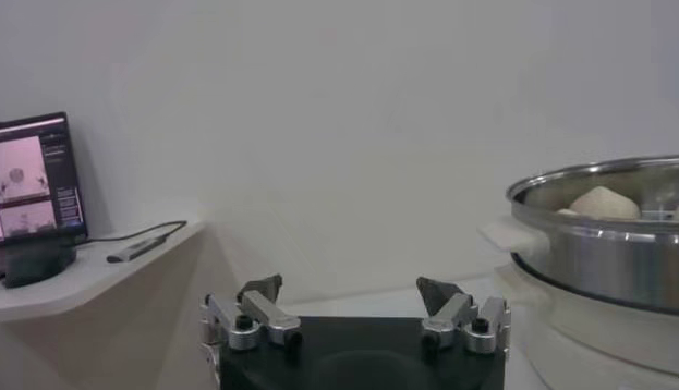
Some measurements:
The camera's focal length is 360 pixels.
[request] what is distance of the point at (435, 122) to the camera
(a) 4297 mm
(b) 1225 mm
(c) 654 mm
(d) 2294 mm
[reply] c
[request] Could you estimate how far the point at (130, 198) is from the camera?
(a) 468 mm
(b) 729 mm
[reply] b
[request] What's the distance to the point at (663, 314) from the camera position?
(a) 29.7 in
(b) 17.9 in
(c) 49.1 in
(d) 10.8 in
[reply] d
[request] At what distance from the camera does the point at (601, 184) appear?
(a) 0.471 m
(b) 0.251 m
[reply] a
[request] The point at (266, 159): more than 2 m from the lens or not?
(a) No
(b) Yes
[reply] a
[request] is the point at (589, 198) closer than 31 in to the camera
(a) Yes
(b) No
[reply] a
